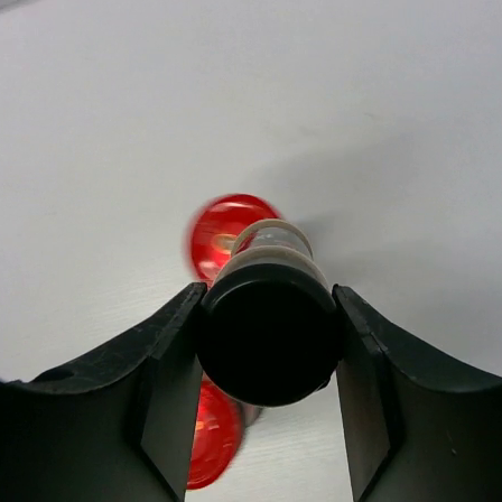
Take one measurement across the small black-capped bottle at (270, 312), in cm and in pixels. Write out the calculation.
True size: about 3.5 cm
Endpoints: (205, 312), (335, 312)
Apparent size = 335 - 205 = 130 px
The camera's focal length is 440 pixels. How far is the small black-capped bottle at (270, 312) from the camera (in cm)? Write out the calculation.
Distance = focal length * true size / apparent size = 440 * 3.5 / 130 = 11.8 cm
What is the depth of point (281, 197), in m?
0.42
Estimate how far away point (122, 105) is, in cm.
45.7
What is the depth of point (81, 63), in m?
0.47
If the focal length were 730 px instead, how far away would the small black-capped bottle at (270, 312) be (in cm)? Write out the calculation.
Distance = focal length * true size / apparent size = 730 * 3.5 / 130 = 19.7 cm
